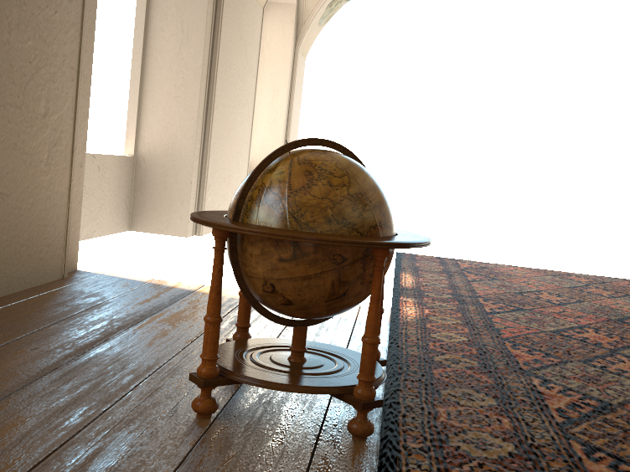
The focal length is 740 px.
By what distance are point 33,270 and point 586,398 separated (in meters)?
4.52

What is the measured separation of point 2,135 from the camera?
565 cm

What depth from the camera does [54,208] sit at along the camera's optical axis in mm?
6628

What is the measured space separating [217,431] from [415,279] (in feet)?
19.7

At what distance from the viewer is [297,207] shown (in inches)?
139

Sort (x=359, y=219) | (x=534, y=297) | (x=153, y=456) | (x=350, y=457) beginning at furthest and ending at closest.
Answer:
(x=534, y=297), (x=359, y=219), (x=350, y=457), (x=153, y=456)

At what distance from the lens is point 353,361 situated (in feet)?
13.6

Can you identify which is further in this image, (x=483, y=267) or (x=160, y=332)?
(x=483, y=267)

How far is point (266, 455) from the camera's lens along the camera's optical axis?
3290mm

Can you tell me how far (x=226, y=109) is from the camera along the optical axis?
12.4 meters

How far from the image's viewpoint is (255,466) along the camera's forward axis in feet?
10.4

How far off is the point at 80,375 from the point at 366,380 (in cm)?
166

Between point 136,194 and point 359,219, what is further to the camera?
point 136,194

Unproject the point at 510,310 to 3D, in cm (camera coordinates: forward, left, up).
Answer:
(768, -203, -77)

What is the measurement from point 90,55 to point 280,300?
4.55m

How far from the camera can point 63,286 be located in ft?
21.5

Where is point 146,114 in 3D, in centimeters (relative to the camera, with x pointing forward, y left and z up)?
(1120, 254, 183)

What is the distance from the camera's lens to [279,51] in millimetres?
18723

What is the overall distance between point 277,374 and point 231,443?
0.47m

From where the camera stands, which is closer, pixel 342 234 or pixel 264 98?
pixel 342 234

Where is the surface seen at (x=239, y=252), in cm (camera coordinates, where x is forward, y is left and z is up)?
(370, 38, -8)

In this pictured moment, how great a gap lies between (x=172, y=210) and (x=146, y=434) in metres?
8.10

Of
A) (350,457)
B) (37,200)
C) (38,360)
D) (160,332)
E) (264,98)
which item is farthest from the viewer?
(264,98)
